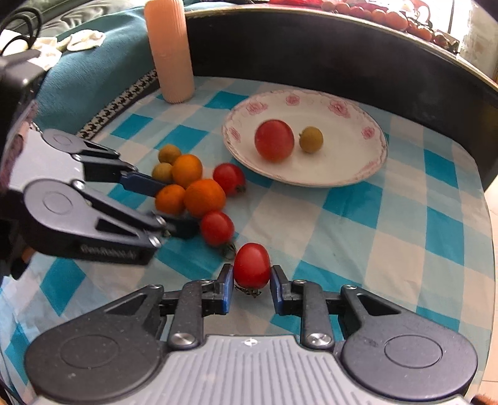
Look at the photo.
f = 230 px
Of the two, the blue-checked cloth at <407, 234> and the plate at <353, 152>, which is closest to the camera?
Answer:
blue-checked cloth
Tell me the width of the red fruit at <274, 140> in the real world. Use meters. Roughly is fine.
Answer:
0.04
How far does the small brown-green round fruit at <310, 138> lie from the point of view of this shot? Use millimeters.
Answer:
232
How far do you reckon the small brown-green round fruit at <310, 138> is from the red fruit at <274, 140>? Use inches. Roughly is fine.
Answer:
2
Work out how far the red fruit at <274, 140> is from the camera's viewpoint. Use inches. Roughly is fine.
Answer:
9
